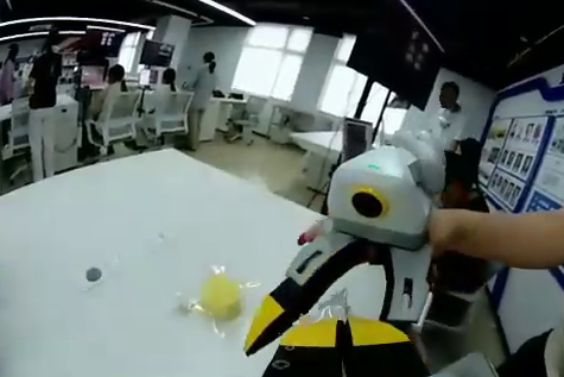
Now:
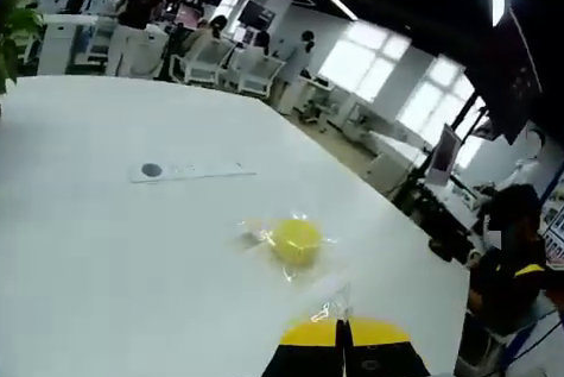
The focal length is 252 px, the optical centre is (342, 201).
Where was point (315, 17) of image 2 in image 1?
[216, 32]
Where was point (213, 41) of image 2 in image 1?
[121, 95]
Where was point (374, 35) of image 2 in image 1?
[276, 34]
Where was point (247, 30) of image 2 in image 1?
[151, 70]
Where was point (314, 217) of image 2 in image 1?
[235, 262]
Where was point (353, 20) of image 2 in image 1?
[252, 26]
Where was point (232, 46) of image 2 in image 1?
[140, 93]
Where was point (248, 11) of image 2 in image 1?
[147, 52]
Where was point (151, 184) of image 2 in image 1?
[97, 287]
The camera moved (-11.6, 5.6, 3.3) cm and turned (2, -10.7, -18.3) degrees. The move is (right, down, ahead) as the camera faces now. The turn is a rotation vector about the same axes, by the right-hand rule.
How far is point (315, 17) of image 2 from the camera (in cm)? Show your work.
Same point in image 1: (216, 32)
Lens distortion: too large to triangulate
Depth ≈ 519.5 cm
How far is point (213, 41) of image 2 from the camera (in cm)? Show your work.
Same point in image 1: (121, 95)
Lens distortion: too large to triangulate
Depth ≈ 192.2 cm
